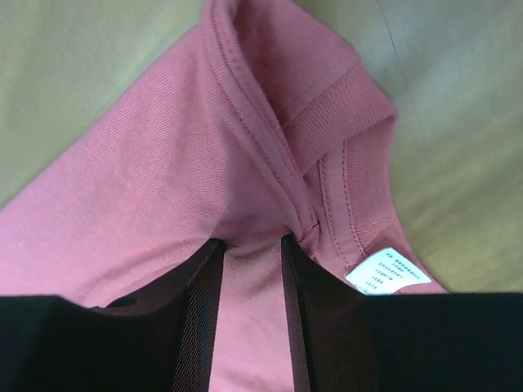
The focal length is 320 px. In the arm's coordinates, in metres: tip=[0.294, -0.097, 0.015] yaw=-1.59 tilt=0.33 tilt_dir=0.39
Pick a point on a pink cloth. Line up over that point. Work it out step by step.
Pink cloth: pixel (249, 139)
Going straight down, the gripper lands at: (250, 240)
Offset right in the picture ≈ 0.003 m
Offset up in the picture ≈ 0.054 m
Picture right, in the arm's axes = (cos(yaw), sin(yaw)) = (cos(-1.59), sin(-1.59)) = (-0.019, -1.000)
Picture up, in the arm's axes = (-sin(yaw), cos(yaw)) = (1.000, -0.019)
Move = offset right × picture right + offset up × picture up = 0.003 × (-0.019, -1.000) + 0.054 × (1.000, -0.019) = (0.054, -0.004) m
Target = tip + move = (0.294, -0.097) + (0.054, -0.004) = (0.348, -0.101) m
Distance to move = √(0.054² + (-0.004)²) = 0.054 m
Lined up already (within 0.02 m)? 0.054 ≥ 0.02, so no
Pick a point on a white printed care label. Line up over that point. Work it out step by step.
White printed care label: pixel (386, 273)
Going straight down, the gripper lands at: (250, 240)
Offset right in the picture ≈ 0.061 m
Offset up in the picture ≈ -0.010 m
Picture right, in the arm's axes = (cos(yaw), sin(yaw)) = (cos(-1.59), sin(-1.59)) = (-0.019, -1.000)
Picture up, in the arm's axes = (-sin(yaw), cos(yaw)) = (1.000, -0.019)
Move = offset right × picture right + offset up × picture up = 0.061 × (-0.019, -1.000) + (-0.010) × (1.000, -0.019) = (-0.011, -0.061) m
Target = tip + move = (0.294, -0.097) + (-0.011, -0.061) = (0.283, -0.158) m
Distance to move = √((-0.011)² + (-0.061)²) = 0.062 m
Lined up already (within 0.02 m)? 0.062 ≥ 0.02, so no
